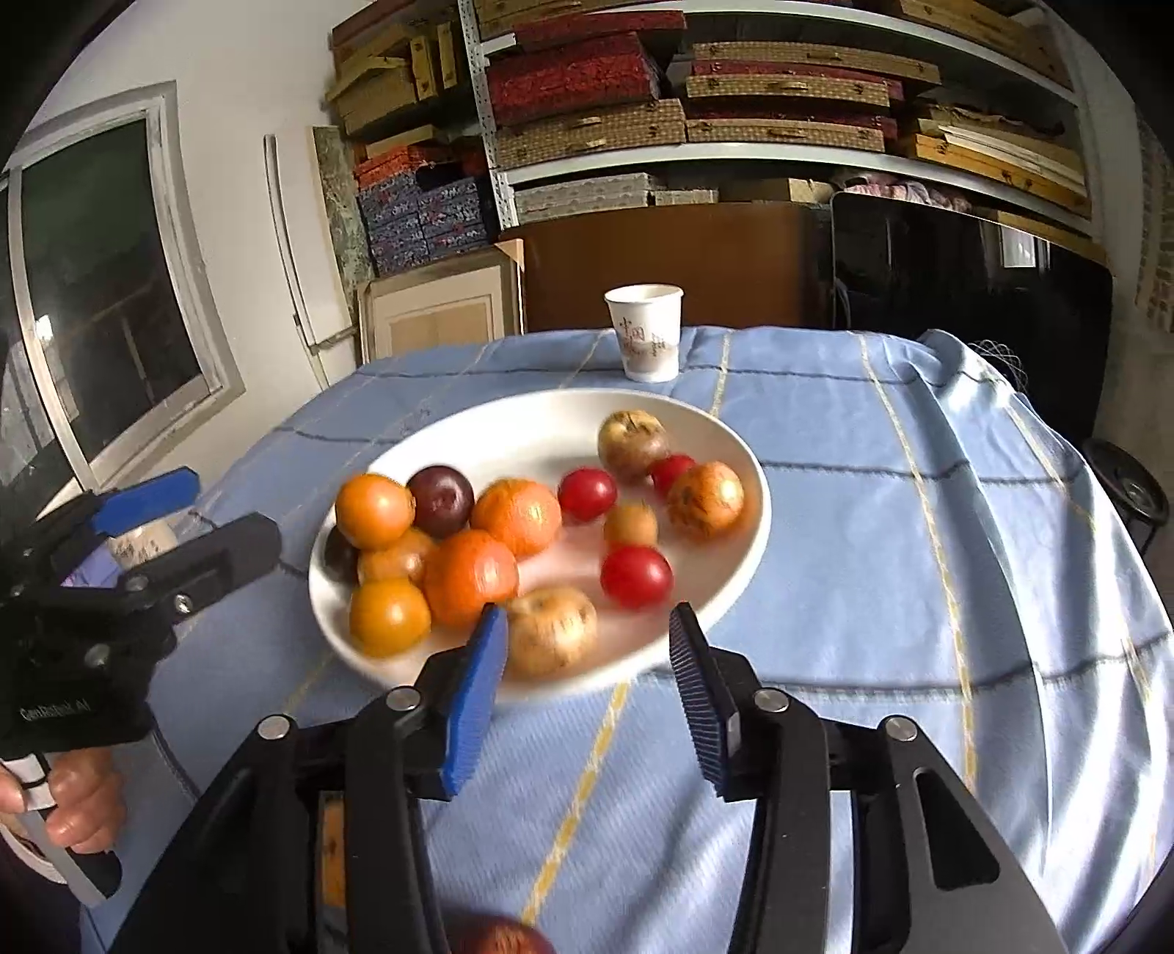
An instruction says 'move ___ from the red tomato @ <633, 574> to reach the round dark brown fruit @ <442, 492>' in the camera's view. Which word would make it wrong, right or left?
(a) left
(b) right
(b) right
Dragging the mouse pointer from the red tomato @ <633, 574> to the round dark brown fruit @ <442, 492> in this image, which way would it move, left or right?
(a) right
(b) left
(b) left
